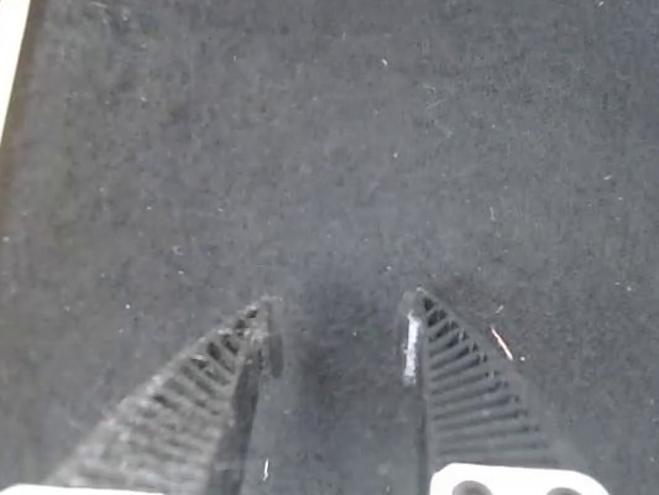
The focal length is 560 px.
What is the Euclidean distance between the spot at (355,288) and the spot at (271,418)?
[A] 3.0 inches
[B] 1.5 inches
[B] 1.5 inches
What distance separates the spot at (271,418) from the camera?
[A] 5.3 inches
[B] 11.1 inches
[A] 5.3 inches
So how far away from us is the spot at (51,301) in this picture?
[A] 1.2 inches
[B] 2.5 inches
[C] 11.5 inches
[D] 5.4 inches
[D] 5.4 inches
